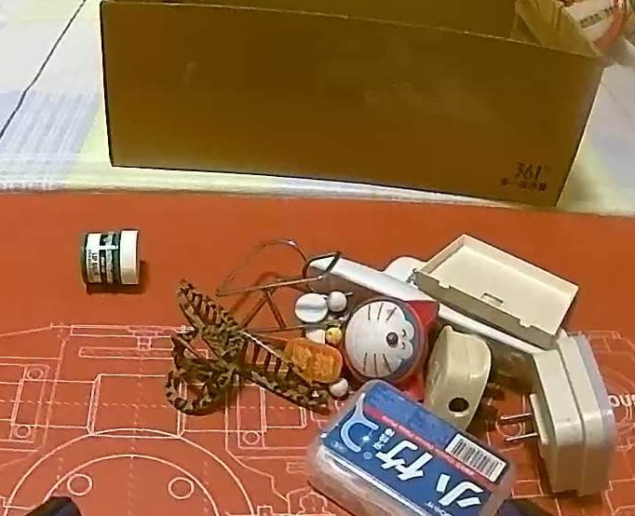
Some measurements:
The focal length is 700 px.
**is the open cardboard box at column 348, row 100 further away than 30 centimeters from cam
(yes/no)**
yes

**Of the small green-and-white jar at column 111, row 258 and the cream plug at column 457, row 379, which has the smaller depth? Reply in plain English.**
Comparing the small green-and-white jar at column 111, row 258 with the cream plug at column 457, row 379, the nearer to the camera is the cream plug.

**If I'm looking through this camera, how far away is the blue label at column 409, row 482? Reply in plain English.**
The camera sees the blue label at column 409, row 482 at a depth of 28.3 centimeters.

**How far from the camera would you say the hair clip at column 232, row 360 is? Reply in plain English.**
The depth at the hair clip at column 232, row 360 is 36.1 centimeters.

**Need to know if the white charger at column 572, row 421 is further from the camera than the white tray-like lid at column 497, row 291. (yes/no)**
no

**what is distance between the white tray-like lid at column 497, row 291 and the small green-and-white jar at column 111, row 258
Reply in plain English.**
From the white tray-like lid at column 497, row 291 to the small green-and-white jar at column 111, row 258 it is 22.9 centimeters.

